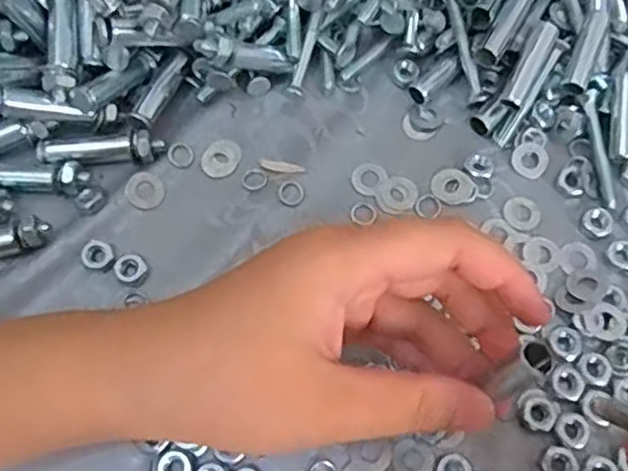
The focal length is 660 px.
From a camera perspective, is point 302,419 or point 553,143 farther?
point 553,143

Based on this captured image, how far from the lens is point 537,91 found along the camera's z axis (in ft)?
1.00

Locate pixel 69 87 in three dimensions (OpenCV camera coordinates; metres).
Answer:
(-0.106, -0.064, 0.288)

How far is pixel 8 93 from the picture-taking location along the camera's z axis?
0.28 meters

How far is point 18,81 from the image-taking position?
0.29 meters

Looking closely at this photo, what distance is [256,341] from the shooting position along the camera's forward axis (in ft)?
0.63

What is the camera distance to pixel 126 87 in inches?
12.12

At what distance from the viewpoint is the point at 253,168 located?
1.002ft

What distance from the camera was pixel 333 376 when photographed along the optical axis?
0.20 m

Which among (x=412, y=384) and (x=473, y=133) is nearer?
(x=412, y=384)

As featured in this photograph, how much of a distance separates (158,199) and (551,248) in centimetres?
17.6

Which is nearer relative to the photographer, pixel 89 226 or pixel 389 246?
pixel 389 246

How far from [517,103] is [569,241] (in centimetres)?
6.6

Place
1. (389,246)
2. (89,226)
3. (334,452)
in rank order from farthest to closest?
(89,226), (334,452), (389,246)

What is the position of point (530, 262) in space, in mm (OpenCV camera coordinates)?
(94, 12, 287)

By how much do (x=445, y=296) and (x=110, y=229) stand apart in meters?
0.15

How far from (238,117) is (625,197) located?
0.593ft

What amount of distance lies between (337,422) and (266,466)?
70mm

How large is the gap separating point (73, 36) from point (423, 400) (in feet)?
0.71

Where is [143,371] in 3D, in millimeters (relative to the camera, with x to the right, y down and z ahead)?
(-50, 40, 194)

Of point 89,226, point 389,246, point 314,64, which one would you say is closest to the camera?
point 389,246

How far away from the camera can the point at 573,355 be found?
10.60 inches

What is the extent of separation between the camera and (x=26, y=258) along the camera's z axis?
284mm
